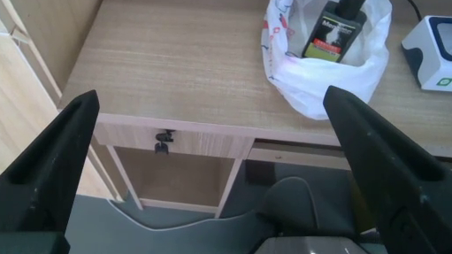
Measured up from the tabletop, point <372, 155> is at 29 cm.
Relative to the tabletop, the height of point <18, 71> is 3 cm.
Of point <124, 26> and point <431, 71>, point <431, 71> is higher.
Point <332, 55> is 3 cm above the tabletop.
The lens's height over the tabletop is 38 cm.
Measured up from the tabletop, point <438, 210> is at 31 cm.
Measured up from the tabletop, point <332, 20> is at 9 cm.
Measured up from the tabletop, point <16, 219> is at 30 cm.
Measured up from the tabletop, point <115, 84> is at 0 cm.
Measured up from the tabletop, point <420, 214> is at 30 cm.
